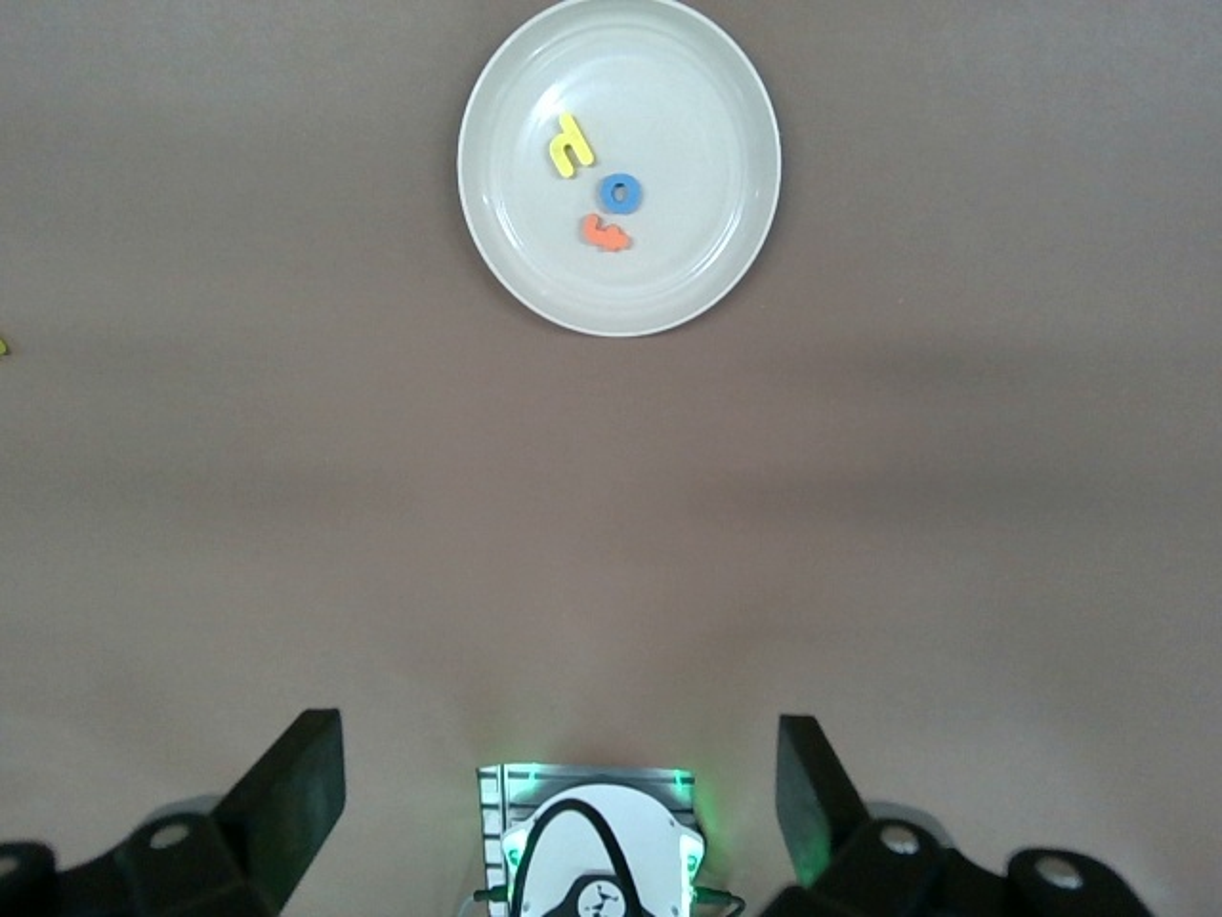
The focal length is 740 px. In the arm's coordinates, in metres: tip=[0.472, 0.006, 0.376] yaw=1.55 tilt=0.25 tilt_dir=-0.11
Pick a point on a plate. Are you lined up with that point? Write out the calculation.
Plate: at (634, 96)
Going straight down, the gripper lands at: (606, 351)
Gap right in the image: about 0.020 m
Gap up in the image: about 0.161 m
Image right, in the arm's axes = (cos(yaw), sin(yaw)) = (cos(1.55), sin(1.55)) = (0.021, 1.000)
Image up, in the arm's axes = (-sin(yaw), cos(yaw)) = (-1.000, 0.021)
Move = gap right * image right + gap up * image up = 0.020 * (0.021, 1.000) + 0.161 * (-1.000, 0.021) = (-0.161, 0.023) m
Goal = tip + move = (0.472, 0.006) + (-0.161, 0.023) = (0.311, 0.029) m
Distance to move = sqrt((-0.161)^2 + 0.023^2) = 0.163 m
Lined up (within 0.02 m)? 0.163 >= 0.02, so no
